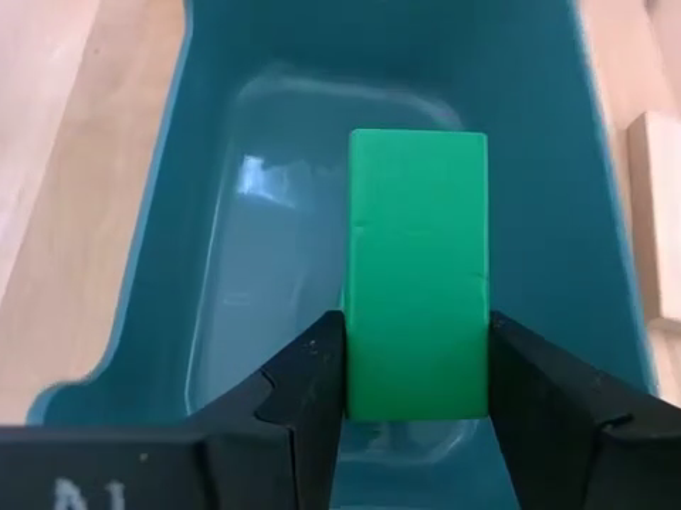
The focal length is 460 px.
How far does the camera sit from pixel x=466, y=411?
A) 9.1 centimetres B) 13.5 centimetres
A)
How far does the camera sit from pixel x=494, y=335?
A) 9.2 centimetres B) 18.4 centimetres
A)
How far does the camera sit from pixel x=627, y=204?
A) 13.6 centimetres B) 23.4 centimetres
B)
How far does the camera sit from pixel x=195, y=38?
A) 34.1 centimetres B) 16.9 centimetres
B)
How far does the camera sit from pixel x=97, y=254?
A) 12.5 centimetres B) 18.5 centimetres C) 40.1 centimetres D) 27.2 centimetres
B)
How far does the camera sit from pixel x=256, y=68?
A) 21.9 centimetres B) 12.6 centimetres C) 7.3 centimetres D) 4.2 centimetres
A)
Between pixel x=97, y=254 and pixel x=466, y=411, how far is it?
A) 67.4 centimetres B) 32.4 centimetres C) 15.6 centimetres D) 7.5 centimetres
C)
